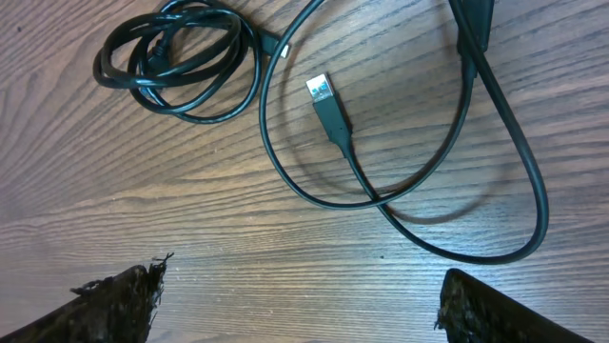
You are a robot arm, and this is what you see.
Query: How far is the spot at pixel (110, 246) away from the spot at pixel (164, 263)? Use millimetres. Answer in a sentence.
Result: The estimated distance from the spot at pixel (164, 263) to the spot at pixel (110, 246) is 72 mm.
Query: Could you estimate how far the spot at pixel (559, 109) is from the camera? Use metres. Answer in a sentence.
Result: The camera is separated from the spot at pixel (559, 109) by 0.140 m.
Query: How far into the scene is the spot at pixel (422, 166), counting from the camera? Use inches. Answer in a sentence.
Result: Along the camera's viewing axis, the spot at pixel (422, 166) is 6.8 in out.
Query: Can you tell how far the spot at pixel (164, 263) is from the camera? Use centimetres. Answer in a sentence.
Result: From the lens, the spot at pixel (164, 263) is about 28.8 cm away.
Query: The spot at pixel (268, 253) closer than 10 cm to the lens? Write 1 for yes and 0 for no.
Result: 0
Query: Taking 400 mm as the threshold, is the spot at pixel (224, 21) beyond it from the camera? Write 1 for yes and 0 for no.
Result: 0
